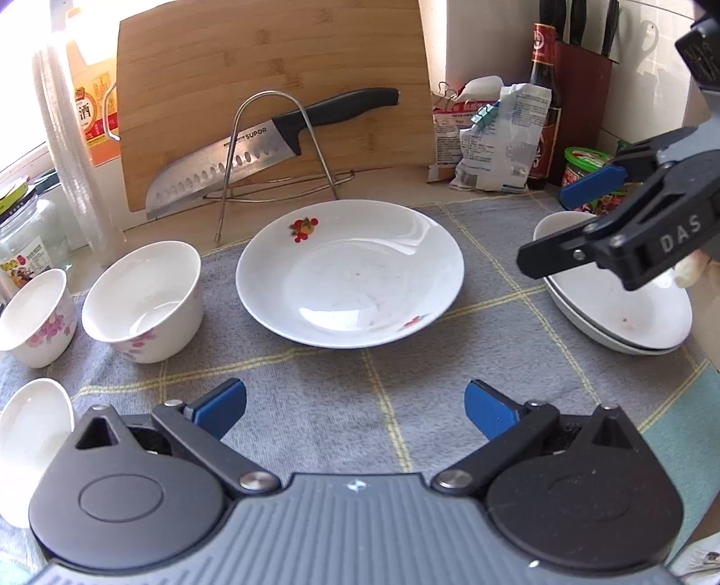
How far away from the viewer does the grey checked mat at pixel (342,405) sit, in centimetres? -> Close to 20.2 centimetres.
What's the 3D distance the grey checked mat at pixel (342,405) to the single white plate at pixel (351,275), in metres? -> Just about 0.119 metres.
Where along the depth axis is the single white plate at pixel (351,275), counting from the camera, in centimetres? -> About 28.3 centimetres.
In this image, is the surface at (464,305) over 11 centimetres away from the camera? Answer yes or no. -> Yes
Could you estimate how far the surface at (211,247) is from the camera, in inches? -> Approximately 13.1 inches.
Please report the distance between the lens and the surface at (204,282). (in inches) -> I'd estimate 11.4 inches.
